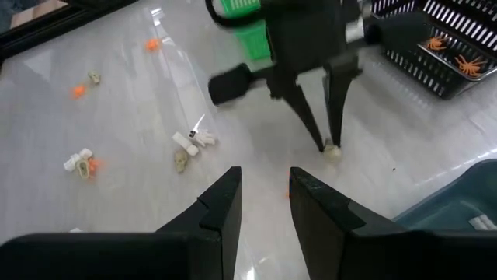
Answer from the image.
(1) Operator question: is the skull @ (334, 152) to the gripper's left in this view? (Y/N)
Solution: N
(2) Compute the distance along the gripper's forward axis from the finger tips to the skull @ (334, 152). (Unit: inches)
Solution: The skull @ (334, 152) lies ahead of the gripper tips, along the gripper axis, by 5.6 in.
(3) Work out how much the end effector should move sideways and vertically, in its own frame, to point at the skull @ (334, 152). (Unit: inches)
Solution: To center the skull @ (334, 152) on the tool axis, the gripper moves 3.1 in to the right and 1.9 in down.
